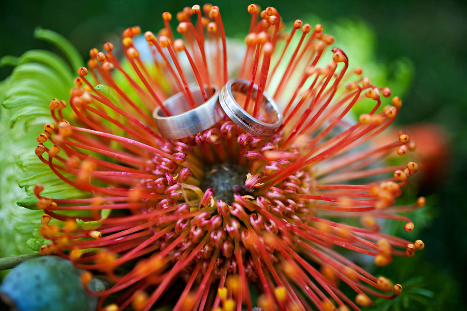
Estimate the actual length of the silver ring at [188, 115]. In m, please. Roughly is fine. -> around 0.02 metres
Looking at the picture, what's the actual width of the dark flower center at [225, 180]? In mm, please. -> Roughly 14 millimetres.
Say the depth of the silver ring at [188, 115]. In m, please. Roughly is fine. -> Looks like 0.17 metres.
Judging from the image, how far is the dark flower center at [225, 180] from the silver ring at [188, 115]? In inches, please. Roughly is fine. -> approx 1 inch
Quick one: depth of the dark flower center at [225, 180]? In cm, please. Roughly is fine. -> Close to 18 centimetres.
